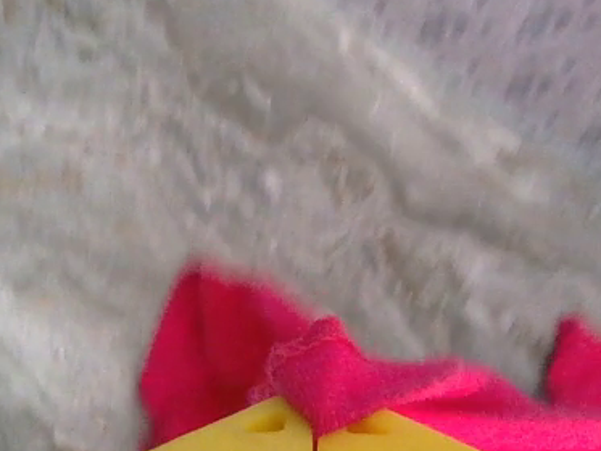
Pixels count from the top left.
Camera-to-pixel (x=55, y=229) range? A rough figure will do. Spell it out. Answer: fourteen inches
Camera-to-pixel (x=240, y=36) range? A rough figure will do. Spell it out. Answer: nineteen inches
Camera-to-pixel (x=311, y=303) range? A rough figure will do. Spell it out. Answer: eighteen inches
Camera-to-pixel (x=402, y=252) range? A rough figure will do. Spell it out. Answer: twenty inches
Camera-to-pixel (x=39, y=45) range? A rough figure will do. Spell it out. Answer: fifteen inches
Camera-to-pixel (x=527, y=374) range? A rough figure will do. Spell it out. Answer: twenty-two inches
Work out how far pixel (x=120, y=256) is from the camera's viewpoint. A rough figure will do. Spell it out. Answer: fifteen inches
